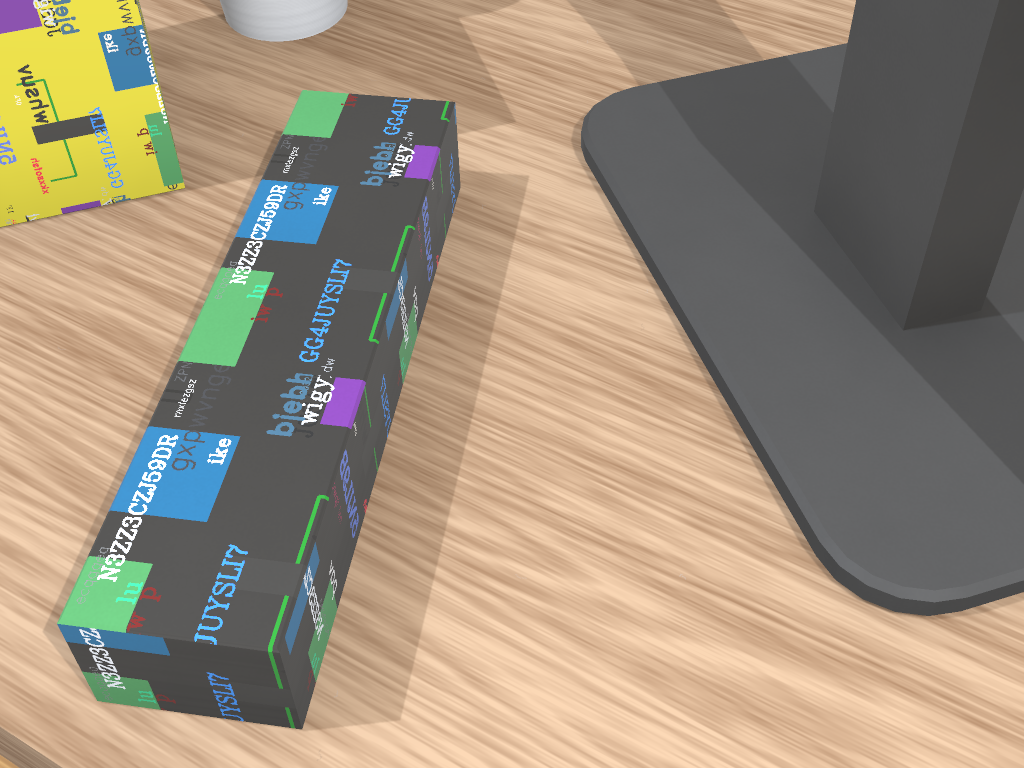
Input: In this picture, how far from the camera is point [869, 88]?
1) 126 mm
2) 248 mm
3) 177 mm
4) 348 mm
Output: 4)
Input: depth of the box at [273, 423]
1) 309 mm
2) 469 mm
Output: 1)
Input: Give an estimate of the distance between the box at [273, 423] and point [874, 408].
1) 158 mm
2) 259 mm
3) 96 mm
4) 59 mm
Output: 1)
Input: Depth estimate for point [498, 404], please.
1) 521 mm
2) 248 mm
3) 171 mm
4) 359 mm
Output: 4)
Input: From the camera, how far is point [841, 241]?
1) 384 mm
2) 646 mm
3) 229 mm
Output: 1)
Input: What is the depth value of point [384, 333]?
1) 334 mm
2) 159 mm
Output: 1)
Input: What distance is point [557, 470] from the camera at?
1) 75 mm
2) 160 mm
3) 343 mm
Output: 3)
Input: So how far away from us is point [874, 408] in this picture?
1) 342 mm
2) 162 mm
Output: 1)
